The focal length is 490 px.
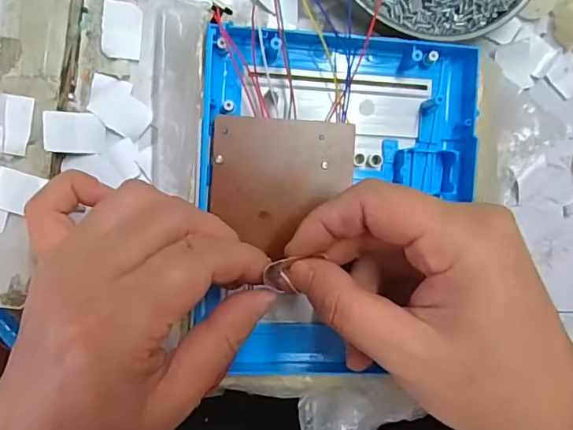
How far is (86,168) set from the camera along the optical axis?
0.834 ft

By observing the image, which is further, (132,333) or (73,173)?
(73,173)

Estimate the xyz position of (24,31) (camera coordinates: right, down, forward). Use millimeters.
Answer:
(-130, -91, 243)

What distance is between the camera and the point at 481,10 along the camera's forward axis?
26.9 centimetres

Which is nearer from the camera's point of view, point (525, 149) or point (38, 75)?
point (38, 75)

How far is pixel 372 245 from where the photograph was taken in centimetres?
20.2

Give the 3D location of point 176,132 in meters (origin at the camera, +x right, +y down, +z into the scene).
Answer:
(-0.053, -0.040, 0.237)

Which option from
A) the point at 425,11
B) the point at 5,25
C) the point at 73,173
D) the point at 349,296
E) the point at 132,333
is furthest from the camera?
the point at 425,11

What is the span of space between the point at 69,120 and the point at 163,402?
0.150 meters

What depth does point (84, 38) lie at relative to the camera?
26.0cm

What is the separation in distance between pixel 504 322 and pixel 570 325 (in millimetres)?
177

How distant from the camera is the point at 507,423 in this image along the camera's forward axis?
169 millimetres

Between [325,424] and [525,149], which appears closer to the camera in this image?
[325,424]

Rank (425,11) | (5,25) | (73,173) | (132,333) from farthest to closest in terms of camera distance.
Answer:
1. (425,11)
2. (5,25)
3. (73,173)
4. (132,333)

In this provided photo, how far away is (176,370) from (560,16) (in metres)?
0.282

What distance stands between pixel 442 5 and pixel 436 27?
0.013m

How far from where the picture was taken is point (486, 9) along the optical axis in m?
0.269

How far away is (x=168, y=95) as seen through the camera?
0.240m

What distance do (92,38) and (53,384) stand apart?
7.09 inches

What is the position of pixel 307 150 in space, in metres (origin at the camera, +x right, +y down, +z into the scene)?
(0.010, -0.031, 0.237)

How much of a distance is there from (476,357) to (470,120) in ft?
0.403

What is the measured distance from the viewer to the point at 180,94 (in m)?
0.238

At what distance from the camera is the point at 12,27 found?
243 mm
